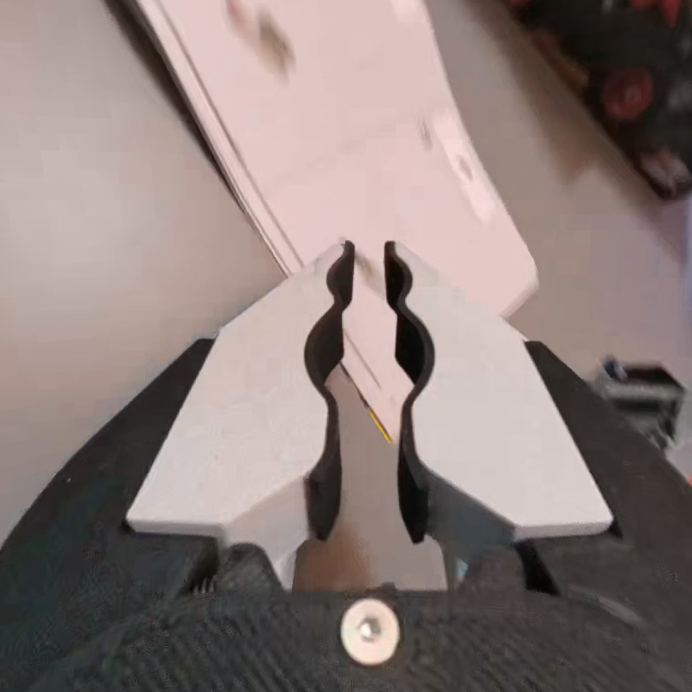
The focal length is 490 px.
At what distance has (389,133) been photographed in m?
0.203

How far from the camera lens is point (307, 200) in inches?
7.05

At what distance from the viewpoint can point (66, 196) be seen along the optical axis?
5.39 inches

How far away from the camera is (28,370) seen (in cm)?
13.1

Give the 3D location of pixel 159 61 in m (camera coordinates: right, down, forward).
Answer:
(-0.060, -0.095, 0.153)

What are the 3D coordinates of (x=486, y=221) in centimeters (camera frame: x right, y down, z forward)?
(7.1, -6.4, 23.2)

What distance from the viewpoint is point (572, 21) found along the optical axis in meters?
0.253

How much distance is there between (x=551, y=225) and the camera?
0.263 metres

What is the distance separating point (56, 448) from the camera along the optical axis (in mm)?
133

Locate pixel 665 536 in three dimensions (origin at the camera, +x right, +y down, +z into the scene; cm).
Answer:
(4.1, 2.3, 6.4)

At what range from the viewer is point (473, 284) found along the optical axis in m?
0.222

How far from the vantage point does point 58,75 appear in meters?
0.137

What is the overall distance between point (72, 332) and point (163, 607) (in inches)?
4.00
